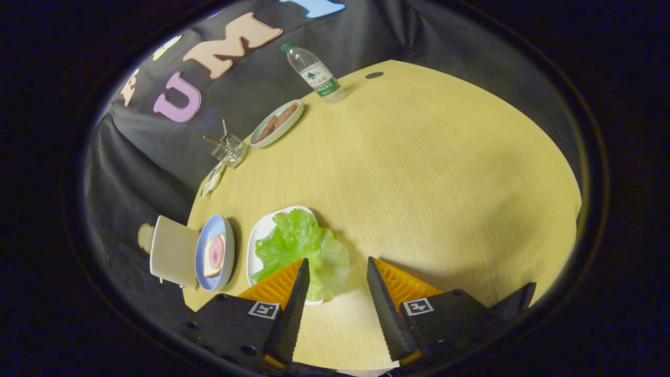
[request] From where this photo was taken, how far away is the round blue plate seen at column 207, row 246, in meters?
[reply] 0.318 m from the camera.
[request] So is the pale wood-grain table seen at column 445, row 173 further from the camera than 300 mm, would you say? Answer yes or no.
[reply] No
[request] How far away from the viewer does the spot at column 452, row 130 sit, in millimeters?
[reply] Estimated at 186 mm.
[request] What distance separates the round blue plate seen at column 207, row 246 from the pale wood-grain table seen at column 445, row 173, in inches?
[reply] They're about 20.1 in apart.
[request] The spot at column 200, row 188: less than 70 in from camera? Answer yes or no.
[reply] Yes
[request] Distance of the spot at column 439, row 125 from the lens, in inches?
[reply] Somewhere near 7.9 in.
